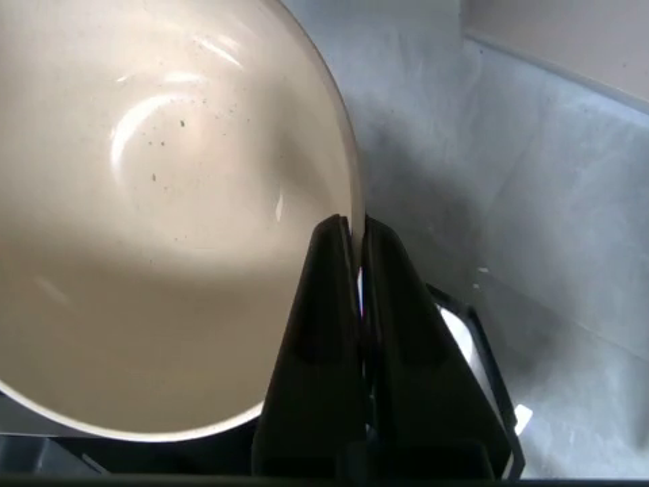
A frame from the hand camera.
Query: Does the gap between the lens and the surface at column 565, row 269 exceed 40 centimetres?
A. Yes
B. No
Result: A
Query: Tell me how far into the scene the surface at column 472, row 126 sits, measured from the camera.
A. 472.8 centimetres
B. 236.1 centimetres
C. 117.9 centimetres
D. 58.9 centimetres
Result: D
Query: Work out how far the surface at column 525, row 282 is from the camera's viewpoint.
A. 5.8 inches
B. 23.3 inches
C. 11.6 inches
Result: B
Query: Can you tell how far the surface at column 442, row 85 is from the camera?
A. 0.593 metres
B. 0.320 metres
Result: A
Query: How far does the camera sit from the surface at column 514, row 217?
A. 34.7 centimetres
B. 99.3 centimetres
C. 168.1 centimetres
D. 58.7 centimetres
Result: D
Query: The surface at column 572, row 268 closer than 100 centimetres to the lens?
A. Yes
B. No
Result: A
